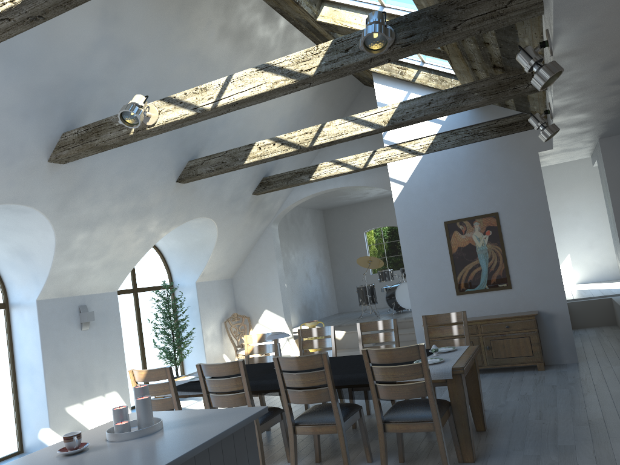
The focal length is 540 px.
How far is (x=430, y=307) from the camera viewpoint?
765 centimetres

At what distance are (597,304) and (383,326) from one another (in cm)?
542

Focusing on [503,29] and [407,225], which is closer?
[503,29]

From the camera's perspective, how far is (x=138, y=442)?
2.73 metres

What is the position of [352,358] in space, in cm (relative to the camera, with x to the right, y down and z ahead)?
(41, 123, 526)

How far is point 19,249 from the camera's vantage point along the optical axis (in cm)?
636

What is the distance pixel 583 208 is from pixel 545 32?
10.3 meters

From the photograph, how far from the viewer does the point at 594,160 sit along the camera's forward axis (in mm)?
7730

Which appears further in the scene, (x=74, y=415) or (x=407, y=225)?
(x=407, y=225)

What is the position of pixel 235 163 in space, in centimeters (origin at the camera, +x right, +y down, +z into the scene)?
(-93, -87, 673)

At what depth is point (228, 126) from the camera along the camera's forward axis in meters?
7.20

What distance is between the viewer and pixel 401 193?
7.85 meters

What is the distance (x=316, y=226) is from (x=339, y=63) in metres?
10.8

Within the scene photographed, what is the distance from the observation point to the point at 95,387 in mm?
7097

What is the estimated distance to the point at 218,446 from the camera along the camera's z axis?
2.74 metres

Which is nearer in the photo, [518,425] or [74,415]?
[518,425]

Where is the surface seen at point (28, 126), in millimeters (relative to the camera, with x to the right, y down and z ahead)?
(-2565, -962, 4887)

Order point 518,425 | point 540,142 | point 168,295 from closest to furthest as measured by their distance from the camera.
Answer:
point 518,425
point 540,142
point 168,295

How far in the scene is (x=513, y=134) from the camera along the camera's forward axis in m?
7.23

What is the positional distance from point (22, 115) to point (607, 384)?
250 inches

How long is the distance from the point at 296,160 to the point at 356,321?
4206mm

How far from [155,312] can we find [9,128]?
4.78 metres

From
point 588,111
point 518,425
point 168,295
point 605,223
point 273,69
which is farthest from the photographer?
point 605,223
